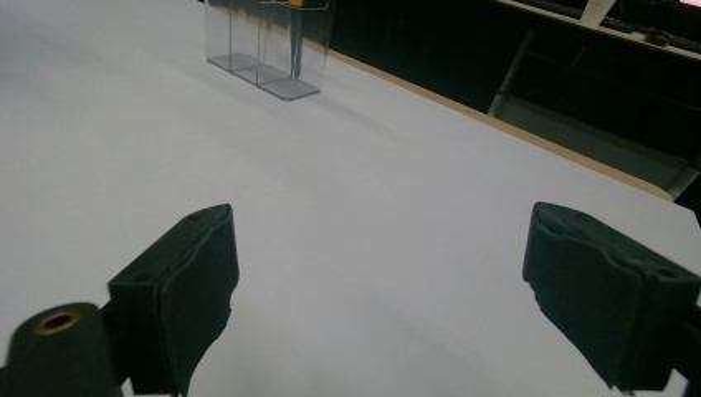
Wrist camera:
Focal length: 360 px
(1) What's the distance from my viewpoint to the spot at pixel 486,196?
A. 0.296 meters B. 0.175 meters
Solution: A. 0.296 meters
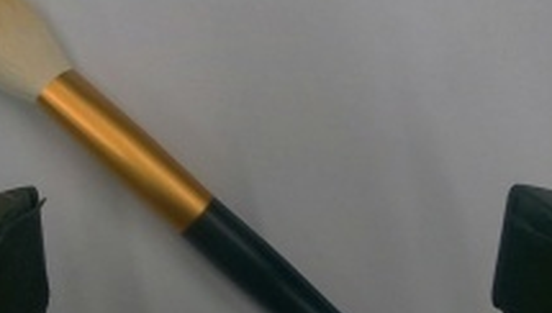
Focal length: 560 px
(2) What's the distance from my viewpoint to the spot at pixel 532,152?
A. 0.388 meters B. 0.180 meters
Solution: B. 0.180 meters
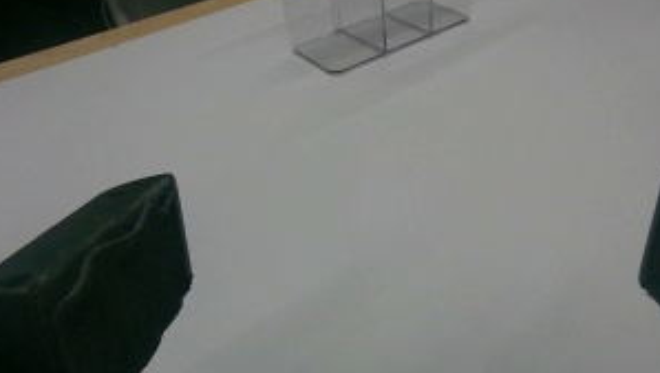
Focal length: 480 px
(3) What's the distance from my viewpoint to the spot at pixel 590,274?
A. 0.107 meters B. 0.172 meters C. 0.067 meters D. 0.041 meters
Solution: B. 0.172 meters
